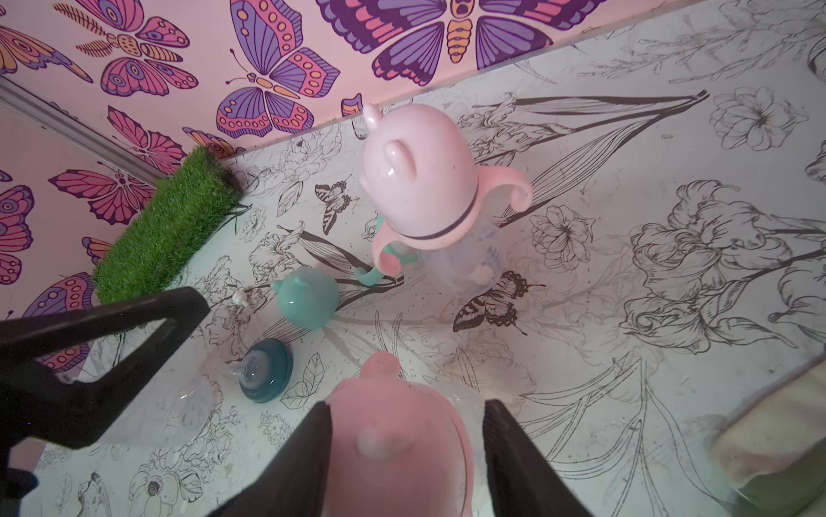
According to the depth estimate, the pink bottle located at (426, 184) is 151mm from the camera.
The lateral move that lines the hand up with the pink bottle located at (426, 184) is 9mm right.
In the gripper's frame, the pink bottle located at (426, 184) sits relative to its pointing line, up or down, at 51mm up.
